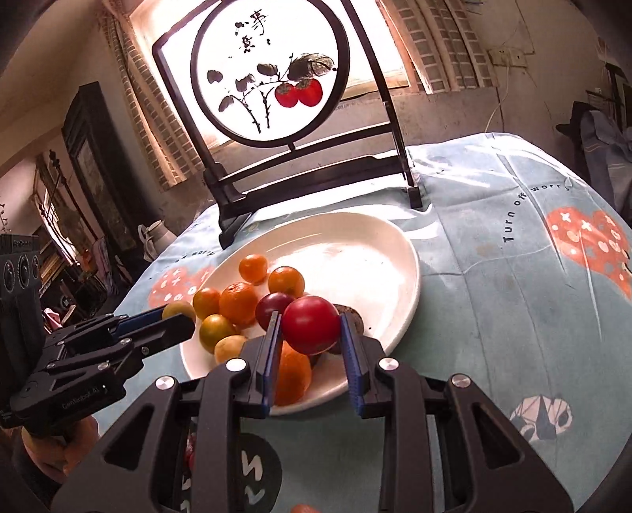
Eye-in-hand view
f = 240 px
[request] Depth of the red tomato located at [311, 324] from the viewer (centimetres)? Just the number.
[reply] 10.9
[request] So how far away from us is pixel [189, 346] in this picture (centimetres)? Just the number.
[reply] 21.5
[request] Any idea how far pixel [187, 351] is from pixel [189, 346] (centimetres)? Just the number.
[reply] 0.9
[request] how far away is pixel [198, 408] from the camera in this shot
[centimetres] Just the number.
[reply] 6.3
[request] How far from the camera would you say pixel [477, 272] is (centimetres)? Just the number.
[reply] 18.0
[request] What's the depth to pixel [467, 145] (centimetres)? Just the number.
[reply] 39.3
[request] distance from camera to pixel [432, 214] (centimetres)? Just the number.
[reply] 27.7
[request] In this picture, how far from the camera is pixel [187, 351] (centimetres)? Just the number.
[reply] 20.7
